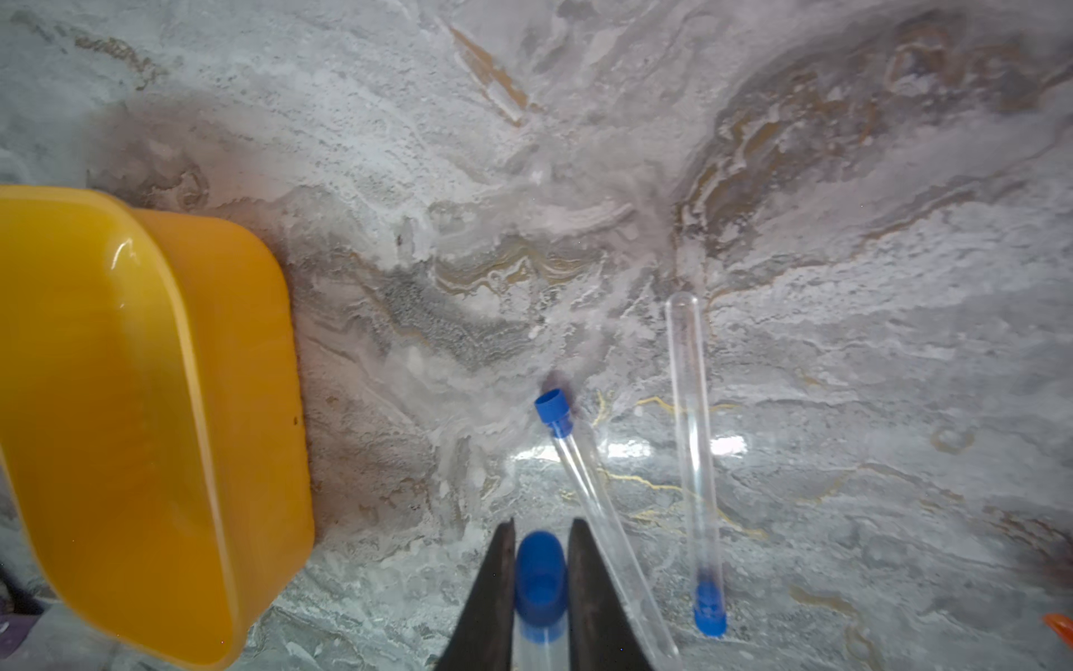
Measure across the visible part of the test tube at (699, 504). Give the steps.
Physical size ≈ 16.1 cm
Endpoints: (682, 291), (710, 635)
Size in the image = √((710 − 682)² + (635 − 291)²) = 345 px
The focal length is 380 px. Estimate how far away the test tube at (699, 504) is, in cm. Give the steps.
Distance from the camera = focal length × physical size ÷ size in the image = 380 × 16.1 ÷ 345 = 17.7 cm
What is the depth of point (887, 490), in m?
0.17
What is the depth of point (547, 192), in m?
0.17
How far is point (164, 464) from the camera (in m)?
0.28
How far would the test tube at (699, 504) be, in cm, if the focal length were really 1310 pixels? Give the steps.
Distance from the camera = focal length × physical size ÷ size in the image = 1310 × 16.1 ÷ 345 = 61.1 cm
